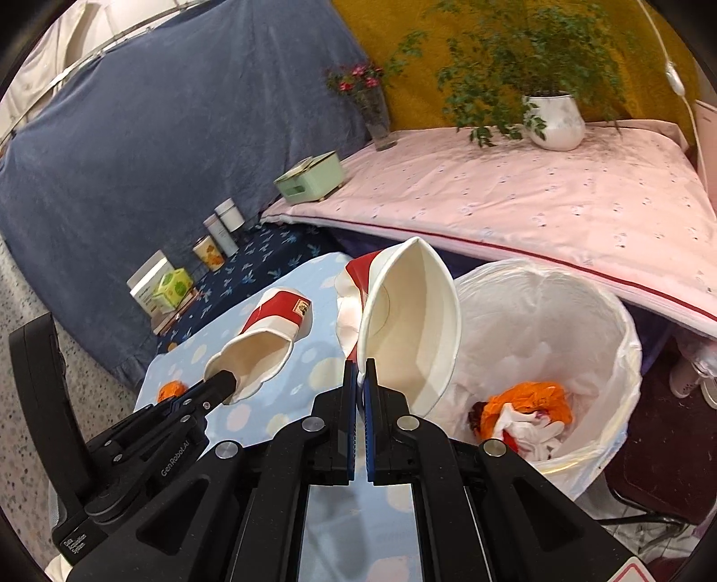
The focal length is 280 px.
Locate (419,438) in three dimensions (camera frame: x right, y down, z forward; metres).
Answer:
(0.017, 0.039, 0.071)

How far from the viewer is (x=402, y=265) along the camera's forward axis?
144 mm

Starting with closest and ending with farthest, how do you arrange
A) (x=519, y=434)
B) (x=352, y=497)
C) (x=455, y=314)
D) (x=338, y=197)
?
(x=455, y=314) < (x=352, y=497) < (x=519, y=434) < (x=338, y=197)

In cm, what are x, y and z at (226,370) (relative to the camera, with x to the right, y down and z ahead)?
(-8.9, 4.6, 16.6)

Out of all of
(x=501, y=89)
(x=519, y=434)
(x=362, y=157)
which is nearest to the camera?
(x=519, y=434)

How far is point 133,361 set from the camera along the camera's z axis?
84.6 centimetres

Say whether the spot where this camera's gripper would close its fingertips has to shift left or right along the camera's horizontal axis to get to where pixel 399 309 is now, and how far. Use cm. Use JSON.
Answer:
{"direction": "right", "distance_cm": 2.2}

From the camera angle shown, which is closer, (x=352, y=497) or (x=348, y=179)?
(x=352, y=497)

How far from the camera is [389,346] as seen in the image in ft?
0.536

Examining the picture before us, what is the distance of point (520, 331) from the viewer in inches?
13.92

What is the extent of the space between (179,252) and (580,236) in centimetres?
123.8

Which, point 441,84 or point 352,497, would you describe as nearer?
point 352,497

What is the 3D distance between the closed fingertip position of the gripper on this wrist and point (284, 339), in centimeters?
4.9

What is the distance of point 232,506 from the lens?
50 mm

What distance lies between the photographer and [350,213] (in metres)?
0.595

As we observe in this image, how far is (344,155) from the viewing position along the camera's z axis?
1.180 metres

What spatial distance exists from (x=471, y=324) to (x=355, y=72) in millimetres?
1034

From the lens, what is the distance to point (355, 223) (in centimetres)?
57.7

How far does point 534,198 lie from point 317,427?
1.500 feet

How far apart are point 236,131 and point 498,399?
121.0 cm

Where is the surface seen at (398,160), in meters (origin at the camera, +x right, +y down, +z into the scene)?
(0.121, -0.452, 0.809)

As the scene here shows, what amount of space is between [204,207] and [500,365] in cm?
112.6

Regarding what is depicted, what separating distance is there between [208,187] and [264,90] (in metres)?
0.472

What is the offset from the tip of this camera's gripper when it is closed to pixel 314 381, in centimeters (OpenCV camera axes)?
(-5.9, 6.5, 21.0)

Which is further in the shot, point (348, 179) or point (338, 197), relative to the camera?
point (348, 179)

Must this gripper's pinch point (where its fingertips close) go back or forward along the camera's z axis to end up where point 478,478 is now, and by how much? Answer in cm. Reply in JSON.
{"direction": "back", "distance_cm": 6.8}

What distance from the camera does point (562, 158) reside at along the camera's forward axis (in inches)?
16.68
